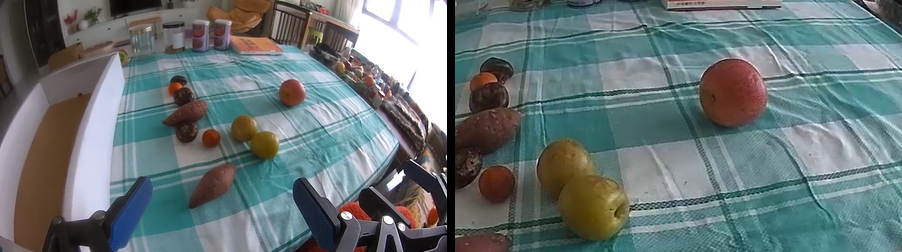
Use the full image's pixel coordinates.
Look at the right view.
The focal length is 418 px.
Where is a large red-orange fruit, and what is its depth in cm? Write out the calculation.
Pixel: (731, 92)
Opposite edges: (721, 59), (743, 125)
Span in the image = sqrt((743 - 721)^2 + (125 - 59)^2) = 70 px
Physical span ≈ 6.8 cm
Distance from the camera = focal length * physical span / span in the image = 418 * 6.8 / 70 = 40.6 cm
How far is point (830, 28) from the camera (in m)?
0.624
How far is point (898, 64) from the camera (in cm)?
54.5
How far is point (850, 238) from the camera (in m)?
0.316
